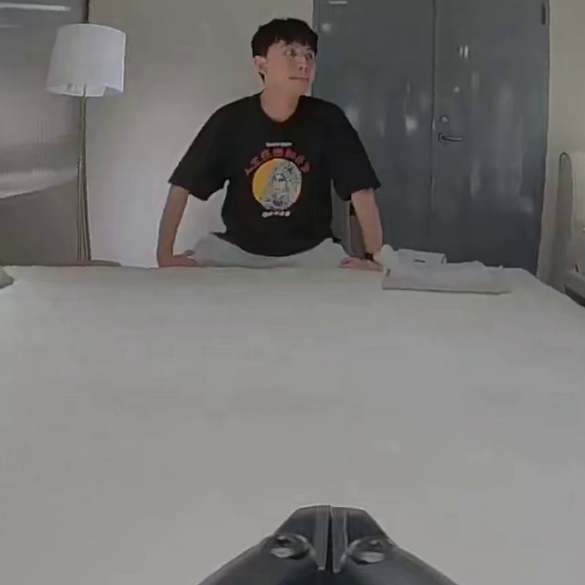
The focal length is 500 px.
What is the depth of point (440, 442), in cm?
53.9
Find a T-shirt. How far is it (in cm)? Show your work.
Pixel: (276, 170)
Opposite edges: (223, 224), (338, 107)
Size in the image = sqrt((338 - 223)**2 + (224 - 107)**2) = 164 px
Physical size ~ 52.8 cm
Depth = focal length * physical size / size in the image = 500 * 52.8 / 164 = 161.0 cm
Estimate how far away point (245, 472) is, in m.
0.474
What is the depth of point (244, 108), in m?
1.532
